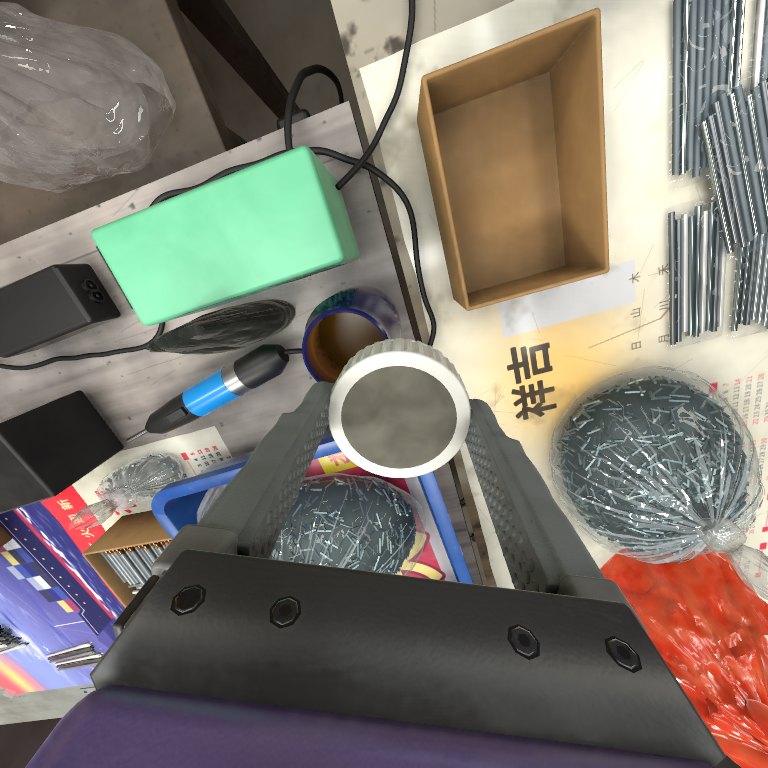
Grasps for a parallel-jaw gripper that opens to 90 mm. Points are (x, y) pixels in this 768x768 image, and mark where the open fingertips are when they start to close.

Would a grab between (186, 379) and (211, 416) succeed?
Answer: Yes

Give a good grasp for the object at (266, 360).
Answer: [[192, 364], [232, 416]]

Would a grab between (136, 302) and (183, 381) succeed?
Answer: No

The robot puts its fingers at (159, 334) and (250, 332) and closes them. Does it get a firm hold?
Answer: No

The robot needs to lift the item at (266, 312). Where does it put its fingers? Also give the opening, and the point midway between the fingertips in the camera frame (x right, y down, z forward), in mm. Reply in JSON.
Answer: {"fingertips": [[187, 305], [218, 359]], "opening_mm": 39, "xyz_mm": [-122, -34, 218]}

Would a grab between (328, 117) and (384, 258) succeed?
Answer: No

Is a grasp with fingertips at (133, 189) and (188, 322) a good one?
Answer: No

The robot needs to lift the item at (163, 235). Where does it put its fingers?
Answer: [[231, 168], [288, 300]]

